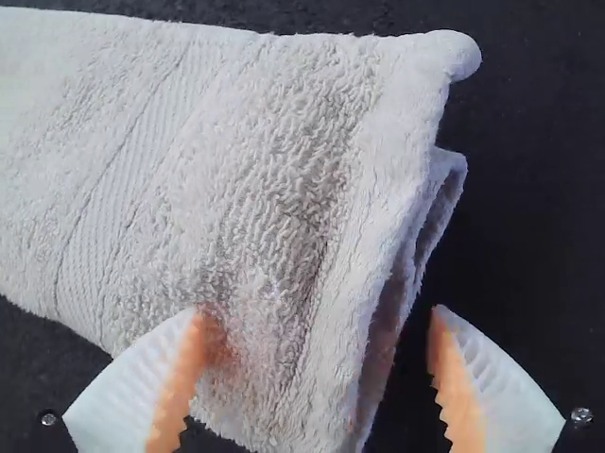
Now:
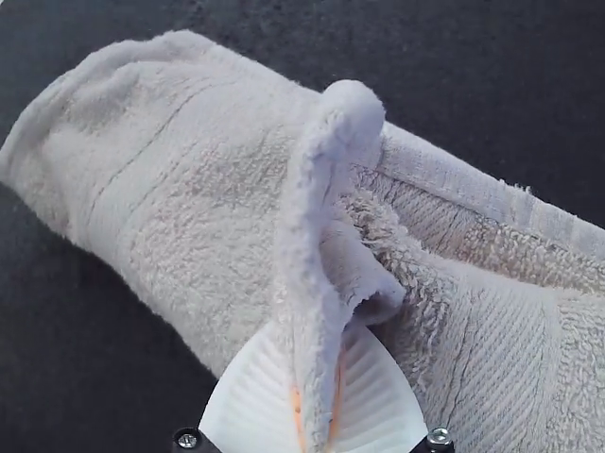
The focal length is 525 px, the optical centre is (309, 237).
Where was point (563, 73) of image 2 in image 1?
out of view
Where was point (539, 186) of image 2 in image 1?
out of view
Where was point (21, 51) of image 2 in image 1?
out of view
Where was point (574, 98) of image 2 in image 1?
out of view
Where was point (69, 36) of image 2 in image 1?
out of view
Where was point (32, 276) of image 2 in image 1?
out of view
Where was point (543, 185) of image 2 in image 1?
out of view
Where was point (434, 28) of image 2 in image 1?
out of view
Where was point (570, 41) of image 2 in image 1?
out of view
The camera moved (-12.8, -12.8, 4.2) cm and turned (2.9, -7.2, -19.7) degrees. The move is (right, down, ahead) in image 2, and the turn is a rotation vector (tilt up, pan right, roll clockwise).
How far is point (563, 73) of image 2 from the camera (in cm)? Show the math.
Same point in image 1: out of view, so can't triangulate
Depth by eye: about 17.6 cm
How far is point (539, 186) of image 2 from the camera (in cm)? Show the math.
Same point in image 1: out of view, so can't triangulate
Depth by eye: about 16.7 cm
